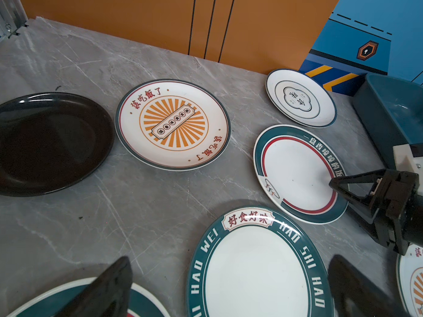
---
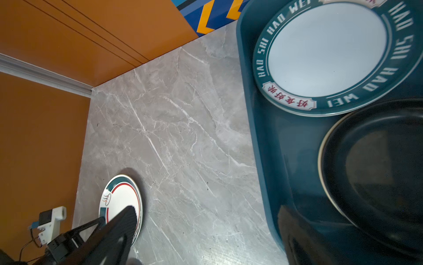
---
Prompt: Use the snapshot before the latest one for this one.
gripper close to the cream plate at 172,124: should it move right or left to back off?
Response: Right

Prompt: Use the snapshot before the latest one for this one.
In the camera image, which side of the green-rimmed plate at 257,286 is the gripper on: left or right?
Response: Left

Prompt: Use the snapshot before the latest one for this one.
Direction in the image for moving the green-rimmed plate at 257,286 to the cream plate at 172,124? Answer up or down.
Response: Up

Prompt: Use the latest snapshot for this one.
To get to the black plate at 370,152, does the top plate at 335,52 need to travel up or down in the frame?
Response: Down

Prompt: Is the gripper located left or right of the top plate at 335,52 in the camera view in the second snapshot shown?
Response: Left

